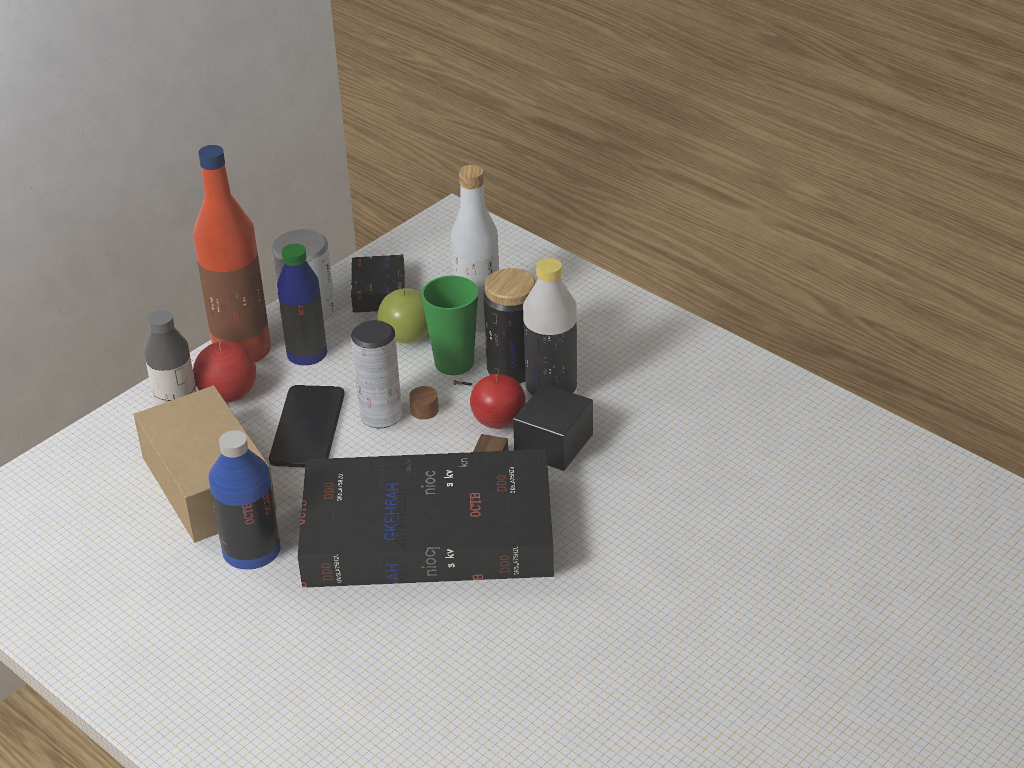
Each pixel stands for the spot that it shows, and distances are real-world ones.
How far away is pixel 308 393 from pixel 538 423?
319 mm

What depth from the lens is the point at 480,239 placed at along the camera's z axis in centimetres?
226.5

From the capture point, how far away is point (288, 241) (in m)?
2.336

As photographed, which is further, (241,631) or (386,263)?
(386,263)

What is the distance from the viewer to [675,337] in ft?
7.657

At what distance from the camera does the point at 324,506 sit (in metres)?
2.032

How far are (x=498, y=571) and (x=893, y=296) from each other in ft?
5.455

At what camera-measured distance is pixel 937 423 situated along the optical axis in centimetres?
314.4

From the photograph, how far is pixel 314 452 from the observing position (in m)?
2.167

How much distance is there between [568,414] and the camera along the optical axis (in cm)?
213.3

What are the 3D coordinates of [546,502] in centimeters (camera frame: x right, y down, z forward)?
(3.9, 13.4, 202.7)

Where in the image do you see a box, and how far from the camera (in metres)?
(375, 280), 2.399 metres

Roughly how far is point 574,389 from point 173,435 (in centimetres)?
49.5

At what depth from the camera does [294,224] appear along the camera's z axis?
9.033 feet

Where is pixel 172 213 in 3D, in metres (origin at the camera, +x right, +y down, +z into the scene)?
(-0.484, -0.243, 2.551)

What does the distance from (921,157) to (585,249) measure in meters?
0.787

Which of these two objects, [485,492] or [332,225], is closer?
[485,492]

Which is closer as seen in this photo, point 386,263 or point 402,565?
point 402,565

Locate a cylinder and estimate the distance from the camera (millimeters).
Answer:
(424, 402), 2208 millimeters
